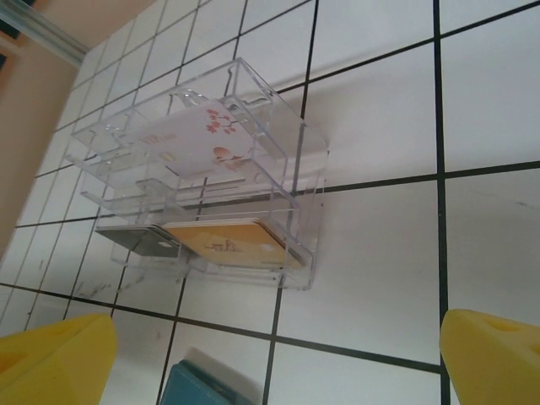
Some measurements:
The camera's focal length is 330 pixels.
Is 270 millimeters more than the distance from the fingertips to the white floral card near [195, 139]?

Yep.

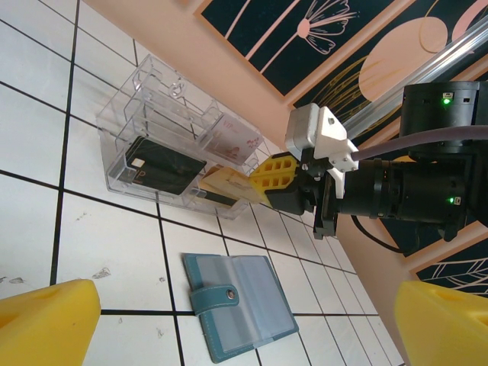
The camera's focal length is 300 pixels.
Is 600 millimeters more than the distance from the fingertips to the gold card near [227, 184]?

Yep.

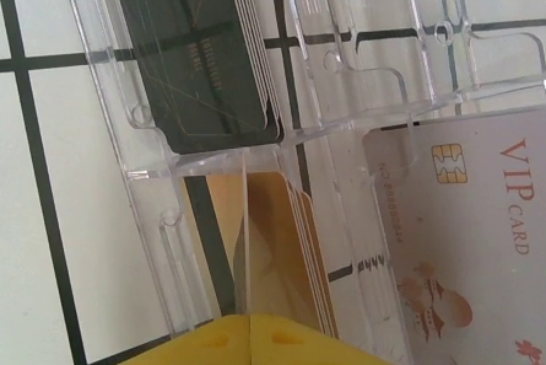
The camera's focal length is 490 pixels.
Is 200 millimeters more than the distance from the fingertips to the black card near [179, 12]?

Yep.

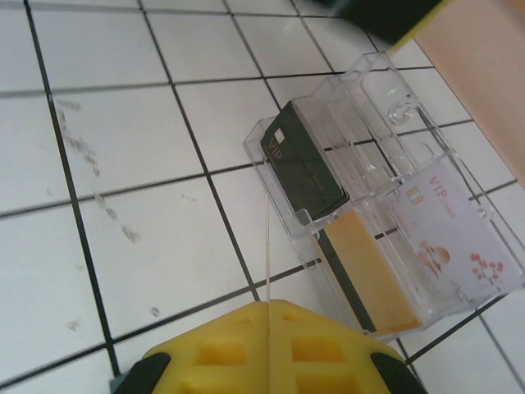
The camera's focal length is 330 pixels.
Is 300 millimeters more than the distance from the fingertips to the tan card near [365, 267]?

Yep.

